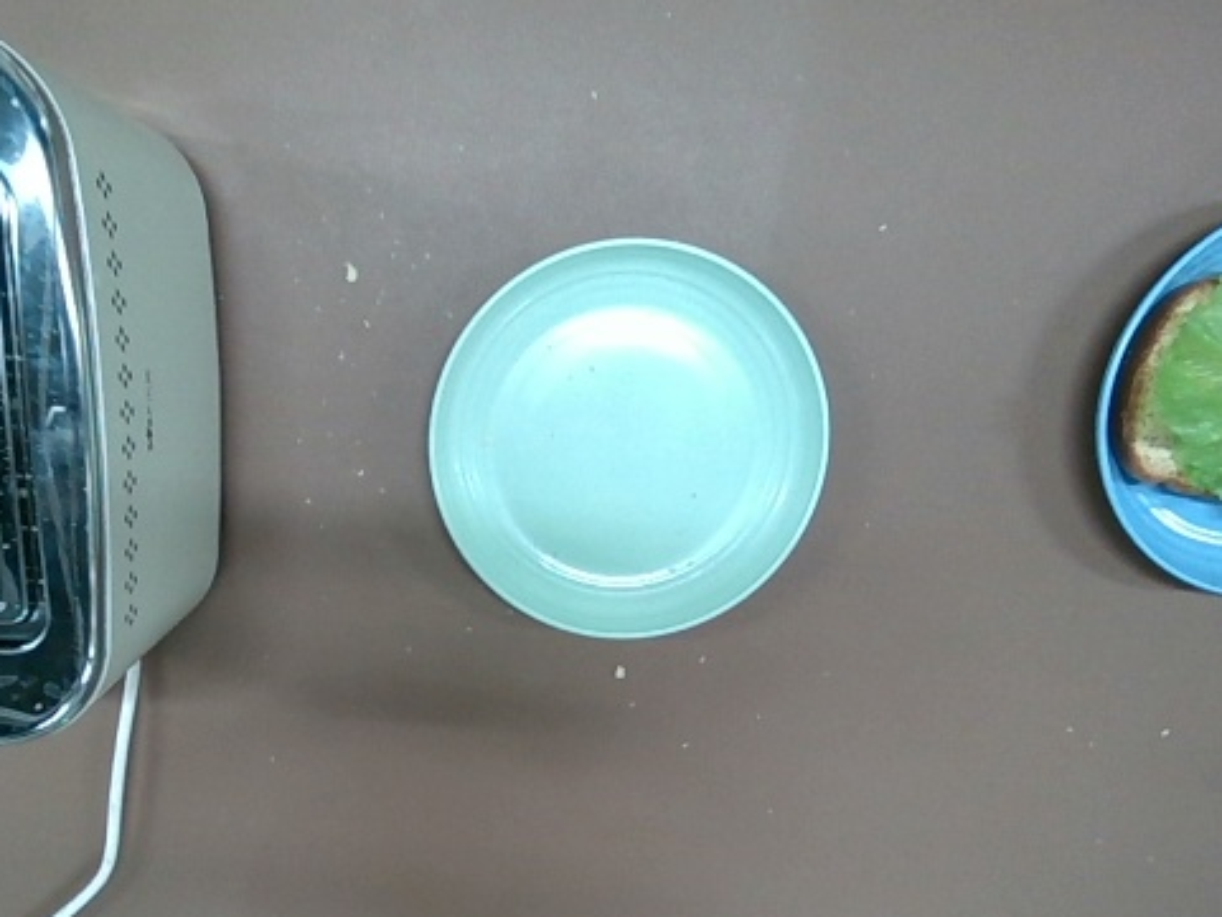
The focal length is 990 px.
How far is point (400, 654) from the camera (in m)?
0.55
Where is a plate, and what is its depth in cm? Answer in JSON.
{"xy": [628, 435], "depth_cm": 50.7}
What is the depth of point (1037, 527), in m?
0.52
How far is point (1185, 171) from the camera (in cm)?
47.6
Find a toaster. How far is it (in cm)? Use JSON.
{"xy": [1, 234], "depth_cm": 31.6}
